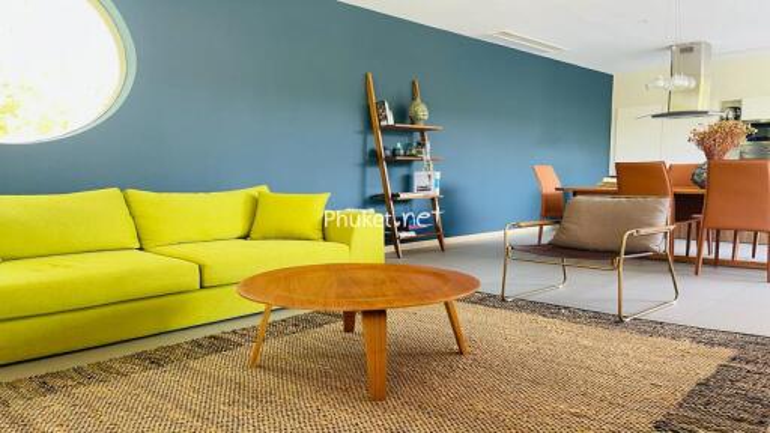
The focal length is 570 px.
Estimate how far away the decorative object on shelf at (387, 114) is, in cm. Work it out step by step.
Opposite edges: (383, 100), (388, 125)
Physical size ≈ 24.6 cm
Apparent size = √((388 - 383)² + (125 - 100)²) = 25 px
Depth = focal length · physical size / apparent size = 570 · 24.6 / 25 = 560.9 cm
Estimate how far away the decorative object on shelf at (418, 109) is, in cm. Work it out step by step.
Opposite edges: (419, 97), (419, 124)
Physical size ≈ 27.7 cm
Apparent size = 124 - 97 = 27 px
Depth = focal length · physical size / apparent size = 570 · 27.7 / 27 = 584.8 cm
